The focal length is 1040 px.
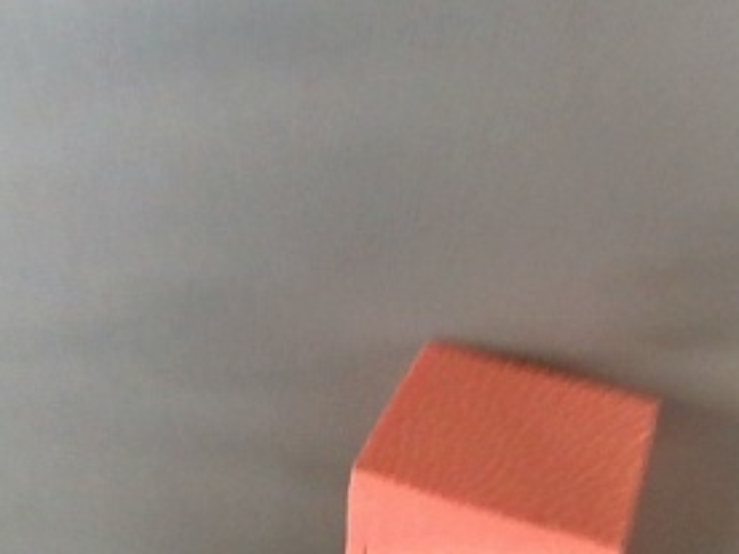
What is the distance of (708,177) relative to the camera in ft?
0.721

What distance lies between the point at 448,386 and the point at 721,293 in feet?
0.213

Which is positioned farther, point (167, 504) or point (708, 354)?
point (167, 504)

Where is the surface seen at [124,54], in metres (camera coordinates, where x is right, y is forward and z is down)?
(-0.058, 0.248, -0.053)

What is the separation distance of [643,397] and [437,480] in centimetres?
6.6

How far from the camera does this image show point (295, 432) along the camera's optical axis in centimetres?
27.2

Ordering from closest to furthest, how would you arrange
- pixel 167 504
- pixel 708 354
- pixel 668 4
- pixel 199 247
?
pixel 668 4, pixel 708 354, pixel 199 247, pixel 167 504

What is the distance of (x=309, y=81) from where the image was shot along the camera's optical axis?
236mm

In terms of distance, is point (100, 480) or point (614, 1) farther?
point (100, 480)

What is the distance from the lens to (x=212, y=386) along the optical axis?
0.905ft

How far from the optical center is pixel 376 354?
258mm

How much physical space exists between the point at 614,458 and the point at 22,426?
0.172m

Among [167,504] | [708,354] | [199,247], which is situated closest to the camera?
[708,354]

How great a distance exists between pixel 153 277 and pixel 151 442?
0.163ft

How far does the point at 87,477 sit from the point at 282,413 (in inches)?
2.66

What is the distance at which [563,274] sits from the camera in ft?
0.782

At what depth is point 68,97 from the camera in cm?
25.6

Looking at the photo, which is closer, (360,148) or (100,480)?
(360,148)

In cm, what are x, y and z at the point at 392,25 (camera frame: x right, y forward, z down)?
(0.5, 22.6, -5.6)

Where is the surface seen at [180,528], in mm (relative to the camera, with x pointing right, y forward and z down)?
(-52, 297, 70)

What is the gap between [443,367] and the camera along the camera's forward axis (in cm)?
23.7

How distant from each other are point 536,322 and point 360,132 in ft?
0.200

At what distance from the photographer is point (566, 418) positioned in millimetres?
225
